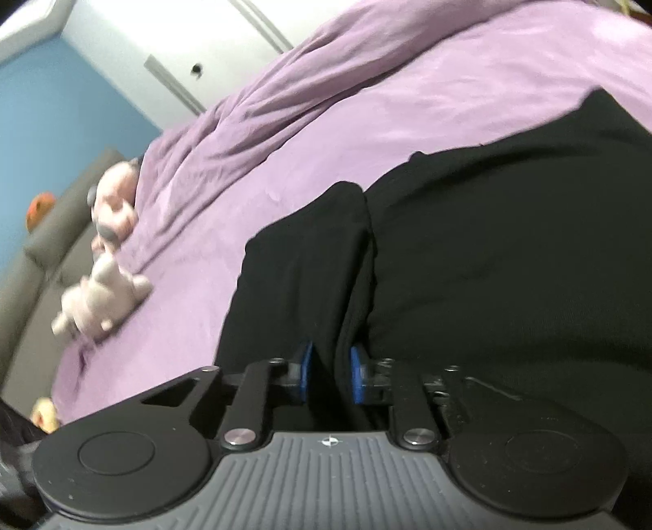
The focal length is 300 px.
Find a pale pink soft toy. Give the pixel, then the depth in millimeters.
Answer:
(102, 298), 555 millimeters

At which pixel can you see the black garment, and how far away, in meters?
[509, 253], 0.119 meters

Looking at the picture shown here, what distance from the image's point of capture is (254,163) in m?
0.607

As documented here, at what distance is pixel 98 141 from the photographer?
5.011ft

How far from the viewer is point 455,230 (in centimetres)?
14.6

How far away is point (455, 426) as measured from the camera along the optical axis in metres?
0.061

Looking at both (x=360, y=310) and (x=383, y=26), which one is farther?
(x=383, y=26)

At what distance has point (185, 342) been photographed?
1.091ft

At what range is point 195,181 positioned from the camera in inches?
26.47

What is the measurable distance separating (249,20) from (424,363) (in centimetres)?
204.4

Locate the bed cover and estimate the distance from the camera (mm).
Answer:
(408,110), 314 mm

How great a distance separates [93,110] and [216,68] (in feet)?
3.305

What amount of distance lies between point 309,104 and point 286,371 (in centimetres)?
57.9

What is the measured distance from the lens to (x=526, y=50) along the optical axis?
0.756 feet

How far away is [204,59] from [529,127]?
211.5 cm

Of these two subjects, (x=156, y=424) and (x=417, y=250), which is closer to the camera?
(x=156, y=424)

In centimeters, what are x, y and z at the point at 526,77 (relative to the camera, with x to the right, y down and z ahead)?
(19.6, -19.7, 20.4)

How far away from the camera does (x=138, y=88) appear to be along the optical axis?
5.375 feet

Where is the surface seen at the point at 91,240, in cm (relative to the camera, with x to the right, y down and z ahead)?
(-112.9, -16.7, 111.3)

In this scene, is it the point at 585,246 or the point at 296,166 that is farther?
the point at 296,166
